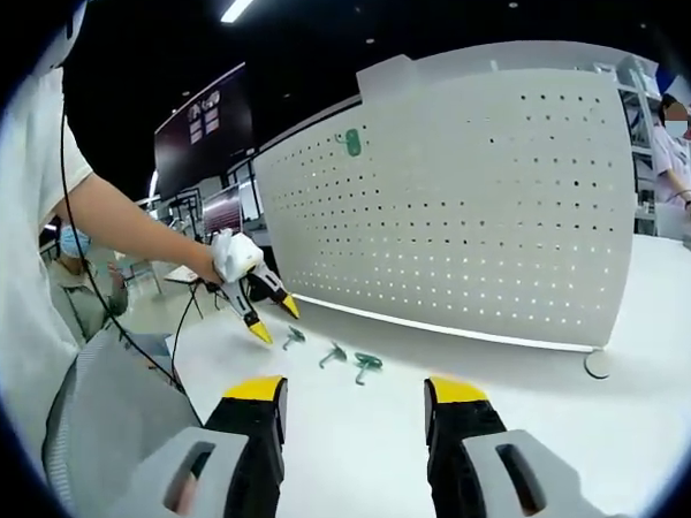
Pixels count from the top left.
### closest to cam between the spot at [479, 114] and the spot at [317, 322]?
The spot at [479, 114].

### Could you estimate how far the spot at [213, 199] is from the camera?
~904 mm.

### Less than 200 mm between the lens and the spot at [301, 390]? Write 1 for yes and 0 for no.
0

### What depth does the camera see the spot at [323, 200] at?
~437 mm.

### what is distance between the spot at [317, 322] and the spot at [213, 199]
~762 mm.

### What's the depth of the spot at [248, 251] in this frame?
~354 mm.

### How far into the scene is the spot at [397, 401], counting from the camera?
~252 mm.

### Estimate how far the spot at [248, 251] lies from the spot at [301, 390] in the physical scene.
~220 mm.

